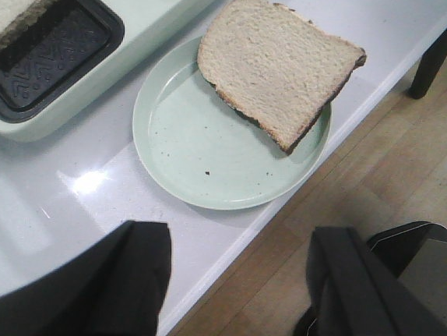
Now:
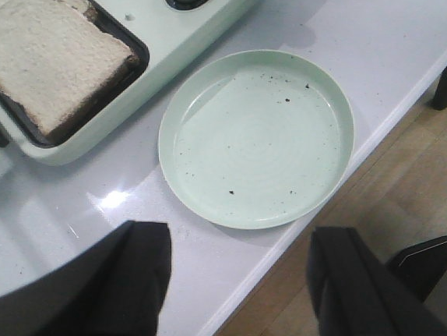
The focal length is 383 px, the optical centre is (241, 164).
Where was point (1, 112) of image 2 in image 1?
out of view
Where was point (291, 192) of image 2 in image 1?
[267, 173]
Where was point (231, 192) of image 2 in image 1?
[207, 173]
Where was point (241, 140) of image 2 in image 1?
[218, 121]
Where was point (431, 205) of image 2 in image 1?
[404, 192]
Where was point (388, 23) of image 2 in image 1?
[368, 7]
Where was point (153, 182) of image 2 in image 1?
[127, 161]
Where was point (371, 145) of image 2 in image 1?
[348, 129]
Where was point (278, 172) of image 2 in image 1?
[255, 154]
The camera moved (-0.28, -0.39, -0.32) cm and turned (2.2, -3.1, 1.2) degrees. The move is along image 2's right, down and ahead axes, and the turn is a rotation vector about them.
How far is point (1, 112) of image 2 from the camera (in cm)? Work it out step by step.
Same point in image 1: out of view, so can't triangulate
Depth ≈ 35.3 cm
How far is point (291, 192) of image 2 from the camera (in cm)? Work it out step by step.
Same point in image 1: (267, 173)
Lens distortion: small
With the camera's turn undone = (267, 173) rotated by (-2.2, 3.1, -1.2) degrees = (288, 187)
Disparity in y = 187 − 192 = -5 px, too small to triangulate
Depth ≈ 34.7 cm
